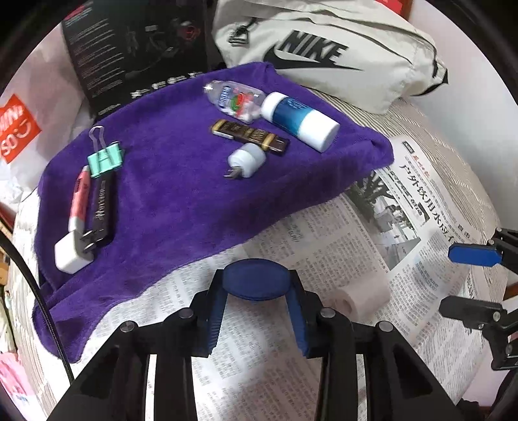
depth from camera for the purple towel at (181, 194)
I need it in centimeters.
15.8 centimeters
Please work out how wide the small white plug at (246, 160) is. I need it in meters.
0.025 meters
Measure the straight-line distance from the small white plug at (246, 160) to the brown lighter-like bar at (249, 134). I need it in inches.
1.8 inches
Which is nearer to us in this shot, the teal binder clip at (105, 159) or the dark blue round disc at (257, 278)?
the dark blue round disc
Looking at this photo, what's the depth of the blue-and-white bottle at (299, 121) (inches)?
6.5 inches
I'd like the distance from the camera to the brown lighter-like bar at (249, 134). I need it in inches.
7.0 inches
